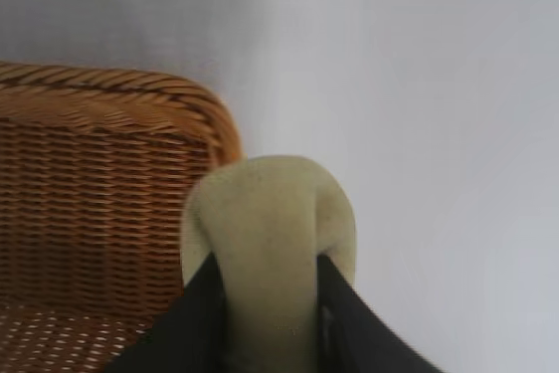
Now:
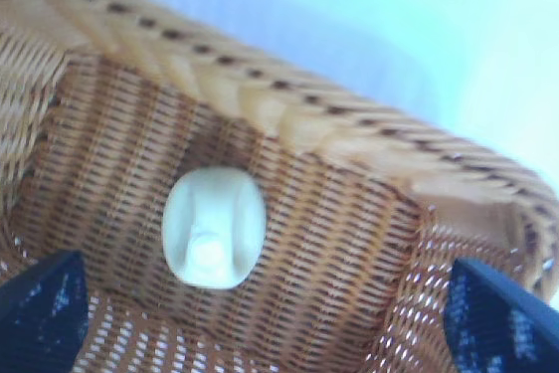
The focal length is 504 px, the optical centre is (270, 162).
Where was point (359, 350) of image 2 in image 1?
hidden
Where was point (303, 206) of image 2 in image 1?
[113, 177]
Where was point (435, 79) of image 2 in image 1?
[187, 32]
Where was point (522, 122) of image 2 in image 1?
[278, 43]
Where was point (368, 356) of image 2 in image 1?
hidden
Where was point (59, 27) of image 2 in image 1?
out of view
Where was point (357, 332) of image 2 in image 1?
hidden
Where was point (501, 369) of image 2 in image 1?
on the gripper
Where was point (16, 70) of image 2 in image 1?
out of view
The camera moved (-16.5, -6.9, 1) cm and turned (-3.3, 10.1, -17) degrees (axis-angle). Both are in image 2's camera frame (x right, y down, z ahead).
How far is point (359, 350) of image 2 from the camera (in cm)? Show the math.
Match in image 1: hidden, so can't triangulate
Estimated depth ≈ 29.3 cm
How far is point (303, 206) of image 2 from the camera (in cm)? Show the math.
Match in image 1: (113, 177)
Lens distortion: small
With the camera's turn undone = (113, 177) rotated by (3.3, -10.1, 17) degrees = (17, 84)
Parallax in x = 17 - 303 = -286 px
Pixels from centre = 17 - 270 = -253 px
Depth = (focal length * move right - pixels from centre * move ahead) / parallax = (504 * (-16.5) - (-253) * 1) / (-286) = (-8316 - (-253)) / (-286) = -8063 / (-286) = 28.2 cm
